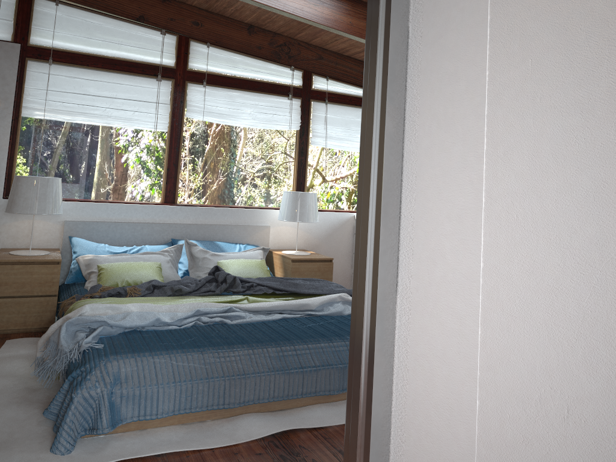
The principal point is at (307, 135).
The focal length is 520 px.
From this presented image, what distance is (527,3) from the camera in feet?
2.80

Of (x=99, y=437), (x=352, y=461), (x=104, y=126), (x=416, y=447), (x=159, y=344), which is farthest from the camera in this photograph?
(x=104, y=126)

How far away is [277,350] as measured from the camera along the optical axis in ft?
9.15

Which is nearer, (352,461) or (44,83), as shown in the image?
(352,461)

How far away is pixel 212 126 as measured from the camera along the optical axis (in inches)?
205

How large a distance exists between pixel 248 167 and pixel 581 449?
15.6 ft

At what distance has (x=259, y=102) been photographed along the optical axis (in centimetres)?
542

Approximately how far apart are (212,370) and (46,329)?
1.90 m

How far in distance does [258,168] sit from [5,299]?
8.22 feet

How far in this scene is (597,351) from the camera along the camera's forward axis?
691mm

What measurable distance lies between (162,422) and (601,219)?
2.34 m

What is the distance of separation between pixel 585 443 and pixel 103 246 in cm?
419

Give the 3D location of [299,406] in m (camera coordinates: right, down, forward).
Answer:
(-0.04, 1.40, 2.72)

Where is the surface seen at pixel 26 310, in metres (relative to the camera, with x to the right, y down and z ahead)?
(-1.99, 1.24, 3.72)

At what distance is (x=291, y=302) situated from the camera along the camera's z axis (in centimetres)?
343

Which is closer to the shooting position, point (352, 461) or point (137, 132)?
point (352, 461)

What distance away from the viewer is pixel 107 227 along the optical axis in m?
4.55

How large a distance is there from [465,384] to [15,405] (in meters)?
2.46

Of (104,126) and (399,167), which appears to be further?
(104,126)

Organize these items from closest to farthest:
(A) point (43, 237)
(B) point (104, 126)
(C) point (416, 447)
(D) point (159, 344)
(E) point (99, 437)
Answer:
(C) point (416, 447), (E) point (99, 437), (D) point (159, 344), (A) point (43, 237), (B) point (104, 126)

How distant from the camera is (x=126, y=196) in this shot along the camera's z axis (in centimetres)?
480

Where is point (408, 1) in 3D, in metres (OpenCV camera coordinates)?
(0.22, -0.29, 1.14)

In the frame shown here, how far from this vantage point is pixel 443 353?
94 centimetres
